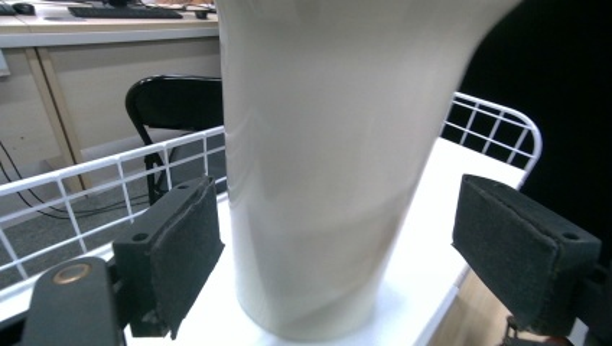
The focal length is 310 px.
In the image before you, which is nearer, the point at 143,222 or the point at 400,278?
the point at 143,222

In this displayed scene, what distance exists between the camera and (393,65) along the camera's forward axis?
81mm

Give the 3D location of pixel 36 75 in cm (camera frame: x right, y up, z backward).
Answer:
(-99.7, 36.2, -115.1)

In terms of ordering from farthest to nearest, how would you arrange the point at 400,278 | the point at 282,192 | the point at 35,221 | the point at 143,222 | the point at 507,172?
the point at 35,221 → the point at 507,172 → the point at 400,278 → the point at 282,192 → the point at 143,222

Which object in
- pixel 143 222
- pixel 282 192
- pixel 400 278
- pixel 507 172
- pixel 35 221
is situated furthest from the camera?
pixel 35 221

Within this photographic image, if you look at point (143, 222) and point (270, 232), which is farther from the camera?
point (270, 232)

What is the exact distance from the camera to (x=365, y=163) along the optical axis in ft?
0.31

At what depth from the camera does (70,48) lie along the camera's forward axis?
119.4 cm

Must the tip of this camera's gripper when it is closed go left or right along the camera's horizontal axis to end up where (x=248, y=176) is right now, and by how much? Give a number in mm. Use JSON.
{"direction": "left", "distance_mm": 29}

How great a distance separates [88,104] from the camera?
4.366ft

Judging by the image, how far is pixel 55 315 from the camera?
5.1 centimetres

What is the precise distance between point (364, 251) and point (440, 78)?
0.07m

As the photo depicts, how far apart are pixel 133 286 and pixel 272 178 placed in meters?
0.05

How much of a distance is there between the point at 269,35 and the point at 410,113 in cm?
4.5

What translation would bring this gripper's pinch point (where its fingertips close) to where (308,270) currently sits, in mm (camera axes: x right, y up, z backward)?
(-9, -29, -3)

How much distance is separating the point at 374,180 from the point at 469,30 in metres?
0.05

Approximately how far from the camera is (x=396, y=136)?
9.3 cm

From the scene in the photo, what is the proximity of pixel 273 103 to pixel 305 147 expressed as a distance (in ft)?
0.05

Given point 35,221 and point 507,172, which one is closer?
point 507,172

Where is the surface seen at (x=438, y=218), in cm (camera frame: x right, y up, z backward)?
(9.7, -3.3, -23.0)

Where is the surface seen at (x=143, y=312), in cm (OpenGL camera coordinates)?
(-3.5, -3.0, -6.7)

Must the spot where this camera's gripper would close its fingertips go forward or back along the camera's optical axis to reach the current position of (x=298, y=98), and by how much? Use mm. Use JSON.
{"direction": "back", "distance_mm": 27}

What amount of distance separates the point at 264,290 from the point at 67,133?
1.55 m

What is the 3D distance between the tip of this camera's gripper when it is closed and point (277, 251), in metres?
0.03

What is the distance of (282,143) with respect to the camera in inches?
3.71

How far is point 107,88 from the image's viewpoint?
1.36m

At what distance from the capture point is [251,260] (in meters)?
0.13
